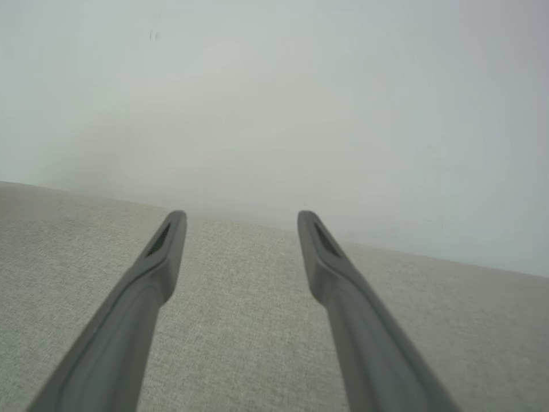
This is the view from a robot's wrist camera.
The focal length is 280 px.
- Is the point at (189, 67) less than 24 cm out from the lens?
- no
